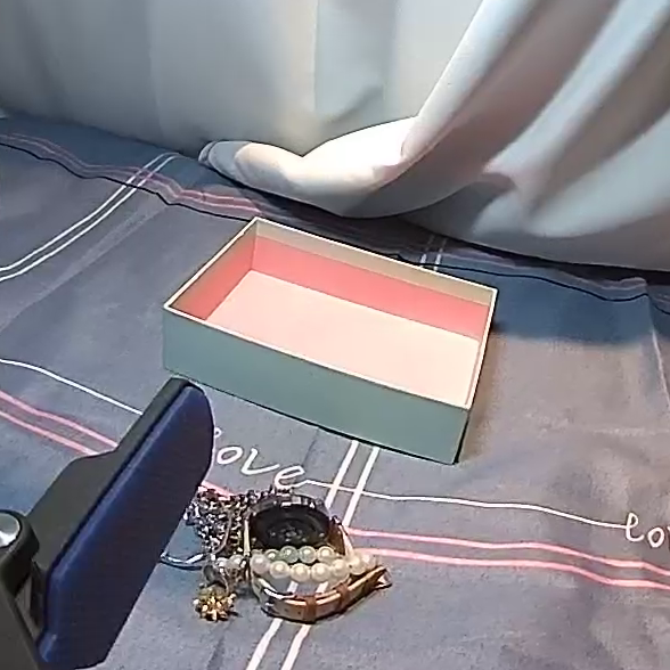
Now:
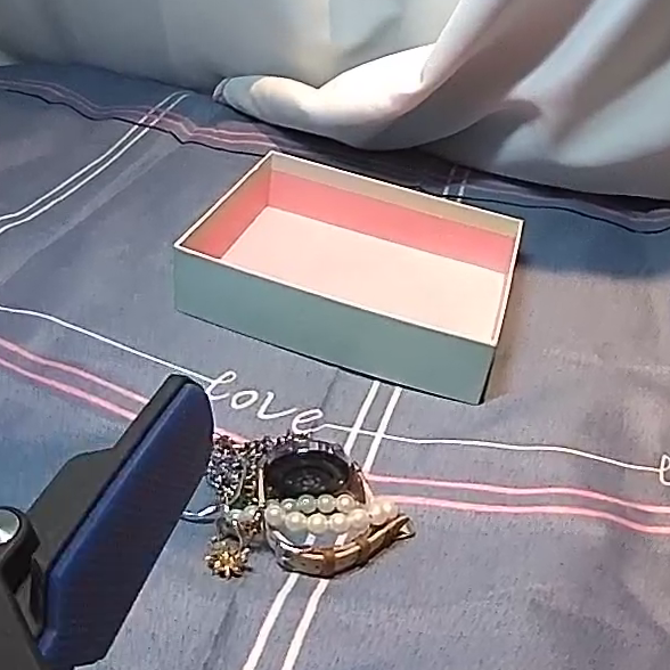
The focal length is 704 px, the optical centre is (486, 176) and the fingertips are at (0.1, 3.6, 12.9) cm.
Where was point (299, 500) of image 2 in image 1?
[282, 550]
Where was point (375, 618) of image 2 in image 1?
[355, 660]
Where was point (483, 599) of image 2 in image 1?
[457, 645]
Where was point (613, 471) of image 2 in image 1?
[582, 528]
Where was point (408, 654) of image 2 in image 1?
out of view
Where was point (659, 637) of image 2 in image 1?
out of view
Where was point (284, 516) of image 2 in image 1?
[268, 565]
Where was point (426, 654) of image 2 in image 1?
out of view
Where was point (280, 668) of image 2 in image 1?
out of view
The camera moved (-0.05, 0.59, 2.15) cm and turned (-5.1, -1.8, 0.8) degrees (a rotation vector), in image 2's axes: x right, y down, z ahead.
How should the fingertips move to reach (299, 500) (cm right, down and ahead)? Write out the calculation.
Match in image 1: (282, 550)
Lens distortion: too large to triangulate
Depth by eye ≈ 27.7 cm
Right of the camera ≈ -8.2 cm
Down from the camera ≈ 14.2 cm
Offset = (right, down, depth) - fingertips = (-8.2, 14.2, 27.7) - (0.1, 3.6, 12.9) = (-8.3, 10.6, 14.8) cm
Between the fingers? no
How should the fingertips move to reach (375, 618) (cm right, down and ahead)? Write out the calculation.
Match in image 1: (355, 660)
Lens distortion: too large to triangulate
Depth by eye ≈ 24.3 cm
Right of the camera ≈ -4.5 cm
Down from the camera ≈ 18.0 cm
Offset = (right, down, depth) - fingertips = (-4.5, 18.0, 24.3) - (0.1, 3.6, 12.9) = (-4.6, 14.4, 11.4) cm
Between the fingers? no
